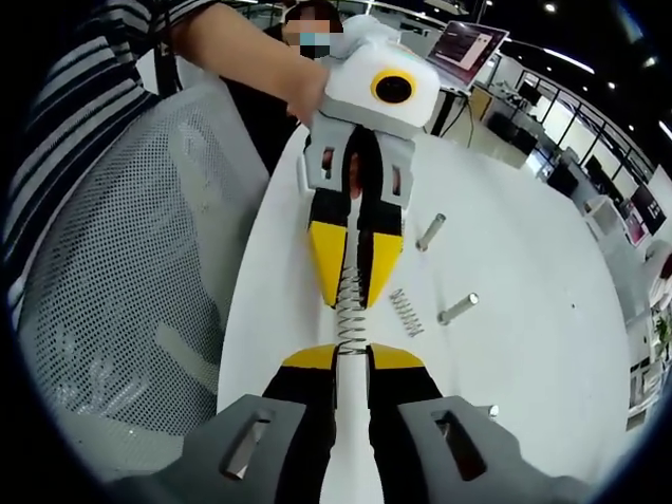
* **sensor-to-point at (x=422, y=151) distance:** 43.5 centimetres
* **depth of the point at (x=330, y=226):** 12.6 centimetres
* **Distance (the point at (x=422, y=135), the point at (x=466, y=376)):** 54.3 centimetres
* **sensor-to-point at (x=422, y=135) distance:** 49.3 centimetres
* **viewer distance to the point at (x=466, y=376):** 18.1 centimetres
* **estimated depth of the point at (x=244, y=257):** 23.5 centimetres
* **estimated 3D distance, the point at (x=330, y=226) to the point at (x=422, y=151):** 42.0 centimetres
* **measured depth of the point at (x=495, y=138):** 300.9 centimetres
